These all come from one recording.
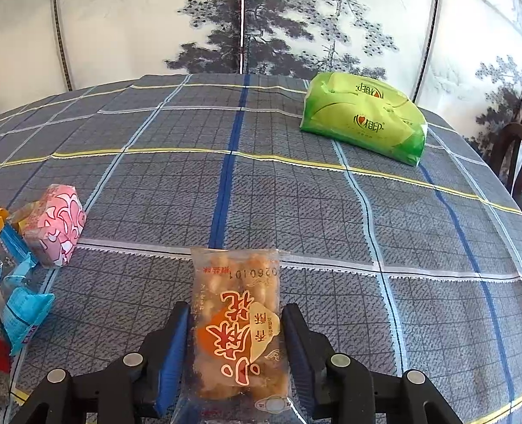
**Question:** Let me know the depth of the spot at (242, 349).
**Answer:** 9.2 cm.

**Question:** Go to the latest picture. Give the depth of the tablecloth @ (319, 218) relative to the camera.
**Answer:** 17.9 cm.

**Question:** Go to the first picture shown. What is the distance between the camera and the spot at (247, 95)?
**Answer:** 34.6 cm.

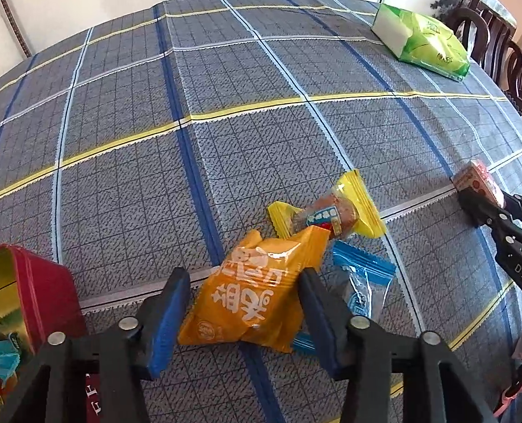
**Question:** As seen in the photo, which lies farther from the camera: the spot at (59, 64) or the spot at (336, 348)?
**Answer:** The spot at (59, 64).

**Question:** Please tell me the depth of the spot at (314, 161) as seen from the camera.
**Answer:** 17.0 cm.

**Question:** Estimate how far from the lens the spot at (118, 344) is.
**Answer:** 6.1 cm.

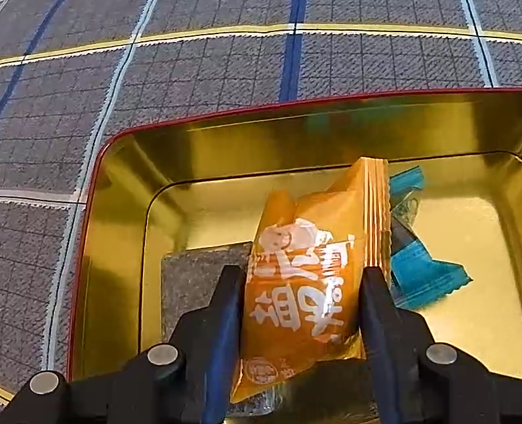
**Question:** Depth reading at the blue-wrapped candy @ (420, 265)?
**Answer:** 12.5 cm.

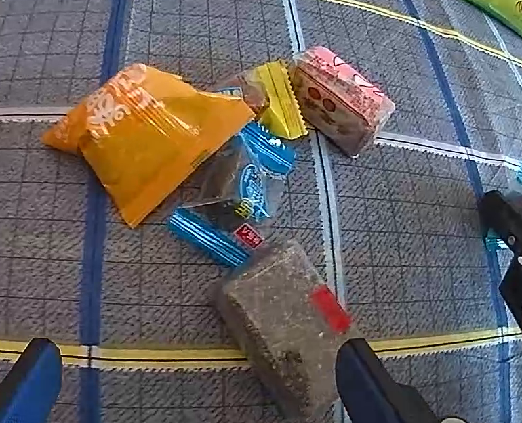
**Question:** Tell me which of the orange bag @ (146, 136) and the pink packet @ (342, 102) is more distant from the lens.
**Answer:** The pink packet.

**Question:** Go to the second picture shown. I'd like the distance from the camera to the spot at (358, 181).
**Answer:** 14.2 cm.

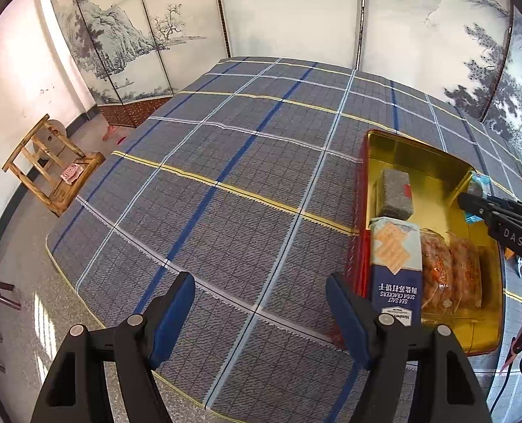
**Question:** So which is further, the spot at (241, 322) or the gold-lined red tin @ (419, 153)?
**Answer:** The gold-lined red tin @ (419, 153).

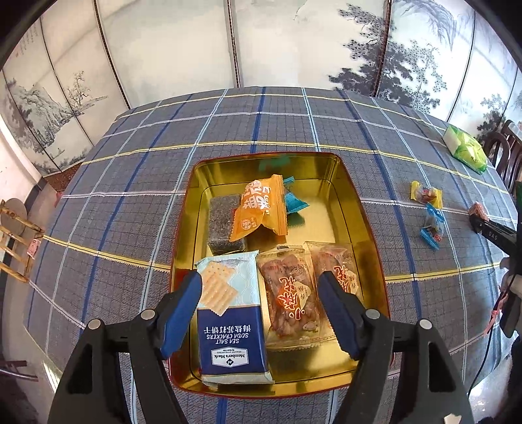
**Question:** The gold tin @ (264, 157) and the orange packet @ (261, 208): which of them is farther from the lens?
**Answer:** The gold tin.

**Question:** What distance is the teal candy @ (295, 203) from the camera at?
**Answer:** 21.8 cm.

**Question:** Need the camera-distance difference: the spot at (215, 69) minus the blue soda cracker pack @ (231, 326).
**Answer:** 39.4 cm.

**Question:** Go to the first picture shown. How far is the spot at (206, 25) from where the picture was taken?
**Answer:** 47.7 cm.

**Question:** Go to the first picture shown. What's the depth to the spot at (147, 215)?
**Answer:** 16.7 cm.

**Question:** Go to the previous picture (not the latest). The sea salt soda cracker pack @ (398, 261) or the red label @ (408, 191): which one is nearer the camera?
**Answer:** The sea salt soda cracker pack.

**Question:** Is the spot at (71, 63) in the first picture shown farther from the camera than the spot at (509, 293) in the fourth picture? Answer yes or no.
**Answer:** Yes.

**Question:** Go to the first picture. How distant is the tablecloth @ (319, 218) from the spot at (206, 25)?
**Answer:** 54.4 cm.

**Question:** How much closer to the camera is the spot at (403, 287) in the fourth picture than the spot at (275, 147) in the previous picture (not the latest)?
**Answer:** 10.1 cm.

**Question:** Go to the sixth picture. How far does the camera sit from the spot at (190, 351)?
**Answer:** 15.0 cm.

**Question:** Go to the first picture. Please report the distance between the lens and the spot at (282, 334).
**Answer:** 9.7 cm.

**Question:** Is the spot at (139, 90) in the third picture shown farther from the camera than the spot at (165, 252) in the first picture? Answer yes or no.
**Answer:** Yes.

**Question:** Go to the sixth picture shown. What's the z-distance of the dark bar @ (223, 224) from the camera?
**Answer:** 20.1 cm.

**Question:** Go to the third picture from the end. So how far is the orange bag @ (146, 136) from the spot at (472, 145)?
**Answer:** 20.0 cm.

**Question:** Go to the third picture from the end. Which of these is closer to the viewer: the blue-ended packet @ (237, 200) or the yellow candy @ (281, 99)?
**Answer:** The blue-ended packet.

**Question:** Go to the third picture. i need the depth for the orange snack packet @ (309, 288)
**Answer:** 10.1 cm.

